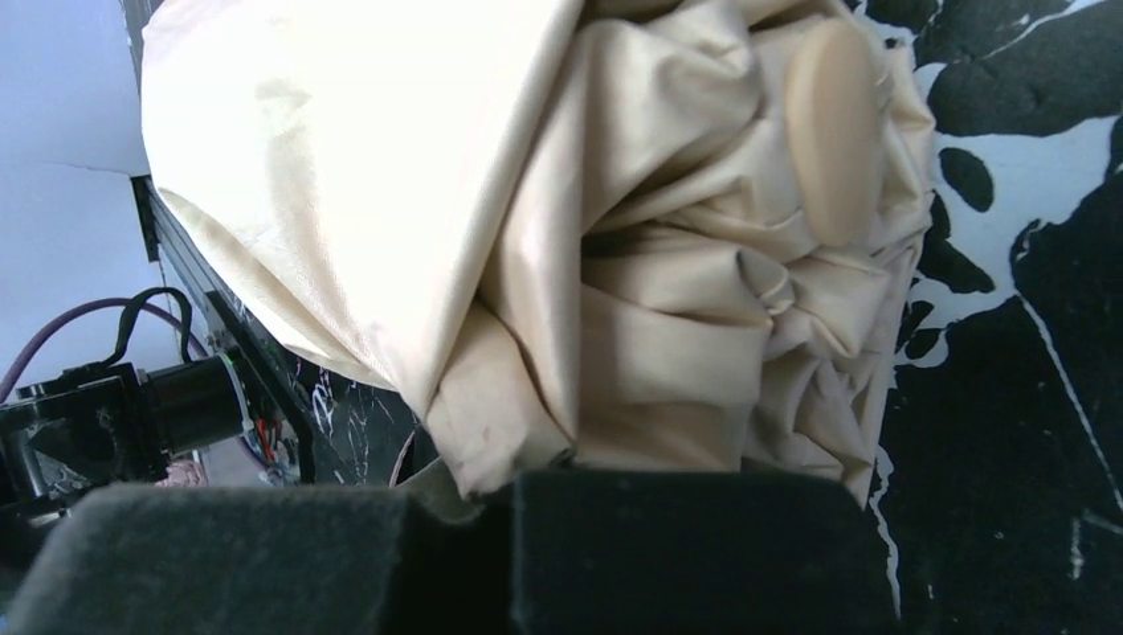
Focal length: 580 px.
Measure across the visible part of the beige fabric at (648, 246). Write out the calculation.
Actual size ≈ 12.5 cm
Edge pixels: (194, 239), (918, 251)
Size in pixels = √((918 - 194)² + (251 - 239)²) = 724 px
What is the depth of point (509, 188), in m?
0.063
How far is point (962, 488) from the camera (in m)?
0.090
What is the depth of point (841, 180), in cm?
6.9
